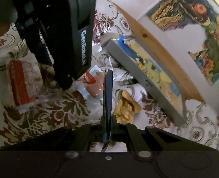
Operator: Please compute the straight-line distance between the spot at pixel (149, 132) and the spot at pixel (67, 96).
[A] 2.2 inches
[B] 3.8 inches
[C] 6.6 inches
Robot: C
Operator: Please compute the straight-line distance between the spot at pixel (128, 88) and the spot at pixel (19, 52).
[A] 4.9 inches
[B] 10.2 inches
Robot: B
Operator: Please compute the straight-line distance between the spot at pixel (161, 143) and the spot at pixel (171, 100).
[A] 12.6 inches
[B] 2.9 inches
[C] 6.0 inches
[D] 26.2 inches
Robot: A
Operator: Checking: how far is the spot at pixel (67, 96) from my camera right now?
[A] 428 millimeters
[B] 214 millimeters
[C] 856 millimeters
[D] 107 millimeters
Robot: B
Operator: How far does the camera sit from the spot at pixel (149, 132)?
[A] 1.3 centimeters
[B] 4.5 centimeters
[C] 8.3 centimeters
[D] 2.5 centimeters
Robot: C
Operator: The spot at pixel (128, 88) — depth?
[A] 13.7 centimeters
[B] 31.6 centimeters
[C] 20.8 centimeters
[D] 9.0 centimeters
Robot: B
